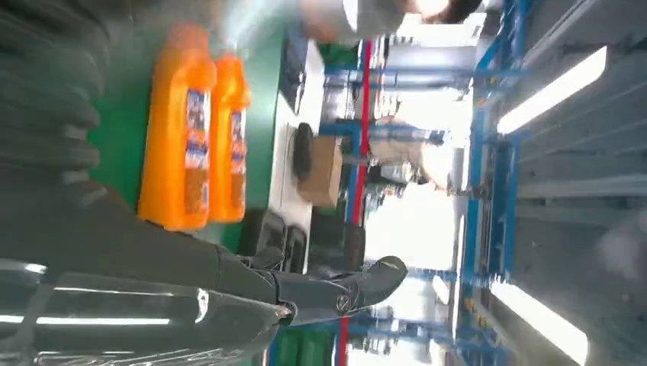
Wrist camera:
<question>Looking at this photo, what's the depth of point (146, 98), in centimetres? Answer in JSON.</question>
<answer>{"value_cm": 40}</answer>
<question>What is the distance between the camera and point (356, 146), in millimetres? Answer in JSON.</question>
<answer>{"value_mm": 2438}</answer>
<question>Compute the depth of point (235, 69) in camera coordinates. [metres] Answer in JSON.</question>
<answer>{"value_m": 0.51}</answer>
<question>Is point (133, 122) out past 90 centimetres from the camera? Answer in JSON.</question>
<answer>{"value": false}</answer>
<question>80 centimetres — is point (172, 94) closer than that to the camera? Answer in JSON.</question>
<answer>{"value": true}</answer>
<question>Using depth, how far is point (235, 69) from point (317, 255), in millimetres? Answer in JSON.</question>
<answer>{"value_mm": 1357}</answer>
